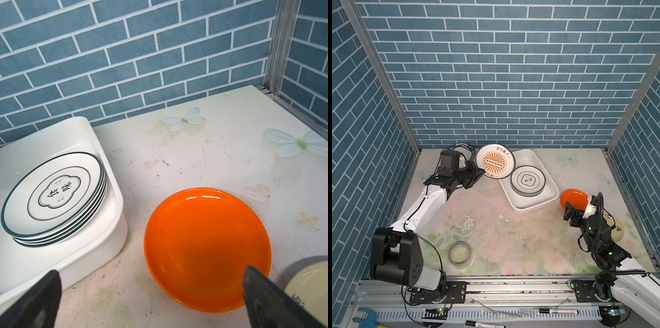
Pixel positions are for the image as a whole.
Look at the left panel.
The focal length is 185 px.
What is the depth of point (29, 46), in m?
0.442
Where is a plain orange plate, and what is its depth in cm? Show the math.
Location: (205, 247)
Endpoints: (167, 294), (245, 203)
Size in the image = sqrt((245 - 167)^2 + (294 - 203)^2) = 120 px
Real size: about 14.9 cm
Depth = focal length * real size / size in the image = 185 * 14.9 / 120 = 23.0 cm
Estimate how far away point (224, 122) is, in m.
0.426
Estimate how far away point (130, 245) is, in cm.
27.1
